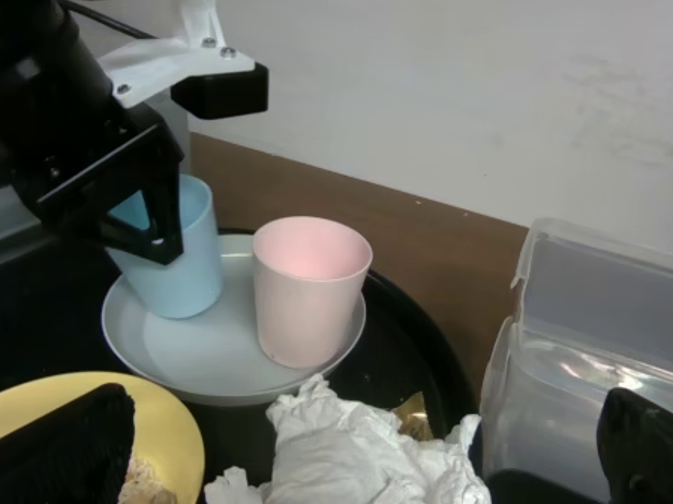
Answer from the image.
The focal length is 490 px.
Vertical direction from the gripper axis to the tissue at pixel (367, 452) in wrist view = down
the cup at pixel (195, 266) horizontal offset from tool tip = 11.0cm left
the tissue at pixel (367, 452) range from camera = 24.1cm
the cup at pixel (195, 266) distance along gripper axis = 20.6cm
side shift to align with the tissue at pixel (367, 452) = 0.2cm right
